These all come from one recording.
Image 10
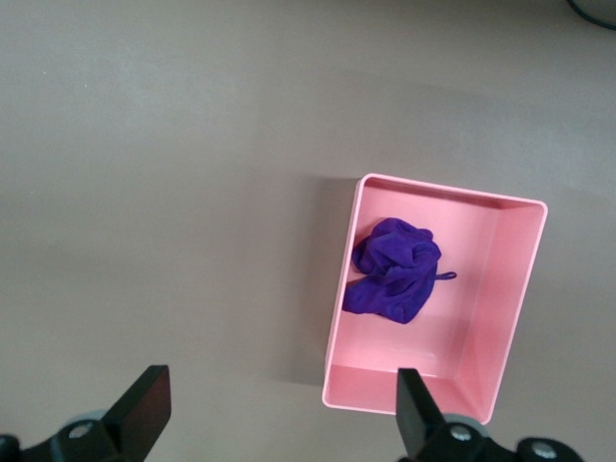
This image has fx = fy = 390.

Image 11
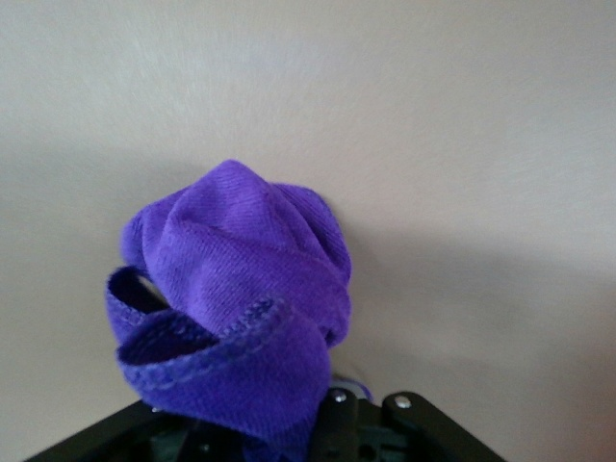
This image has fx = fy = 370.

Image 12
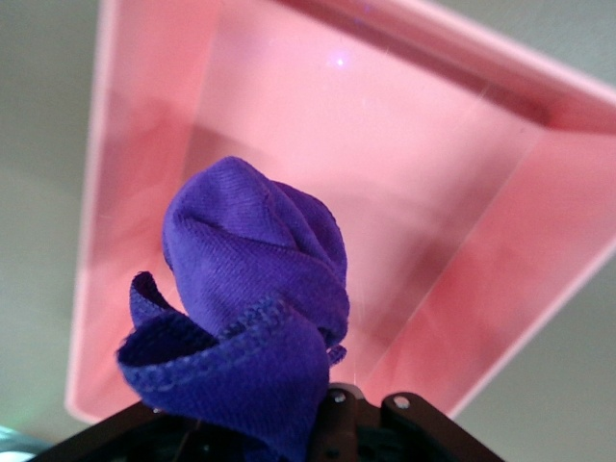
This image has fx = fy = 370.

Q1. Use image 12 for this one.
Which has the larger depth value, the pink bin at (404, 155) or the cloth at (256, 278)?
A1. Of the pink bin at (404, 155) and the cloth at (256, 278), the more remote from the camera is the pink bin.

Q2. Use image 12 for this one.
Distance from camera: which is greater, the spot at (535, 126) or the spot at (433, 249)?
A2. Of the spot at (535, 126) and the spot at (433, 249), the one with the larger depth is the spot at (433, 249).

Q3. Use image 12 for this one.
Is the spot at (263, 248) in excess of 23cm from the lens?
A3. No.

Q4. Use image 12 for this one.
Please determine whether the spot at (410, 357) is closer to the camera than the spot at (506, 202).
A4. No.

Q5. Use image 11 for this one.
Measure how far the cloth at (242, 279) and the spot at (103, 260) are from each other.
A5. The spot at (103, 260) lies at a distance from the cloth at (242, 279) of about 10.7cm.

